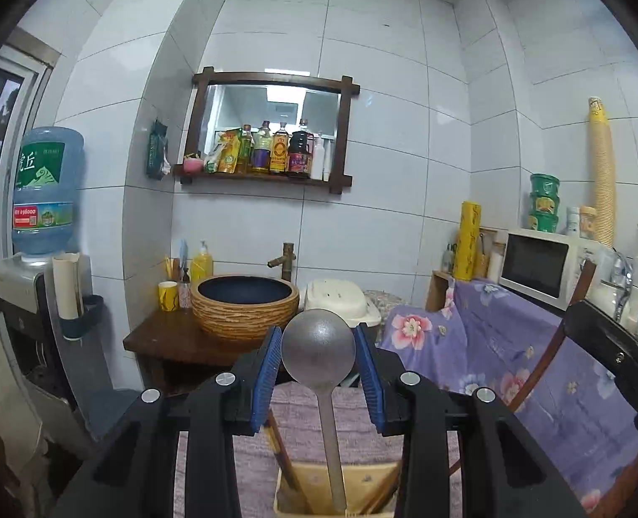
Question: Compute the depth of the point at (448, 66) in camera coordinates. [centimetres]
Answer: Depth: 105.4 centimetres.

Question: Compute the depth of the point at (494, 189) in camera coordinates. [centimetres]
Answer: 100.9 centimetres or so.

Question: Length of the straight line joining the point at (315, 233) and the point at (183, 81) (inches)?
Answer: I'd say 36.4 inches.

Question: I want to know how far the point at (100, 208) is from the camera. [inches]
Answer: The point at (100, 208) sits about 23.3 inches away.

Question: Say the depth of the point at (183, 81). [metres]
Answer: 0.793 metres or so.

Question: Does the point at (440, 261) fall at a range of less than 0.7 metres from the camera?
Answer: no

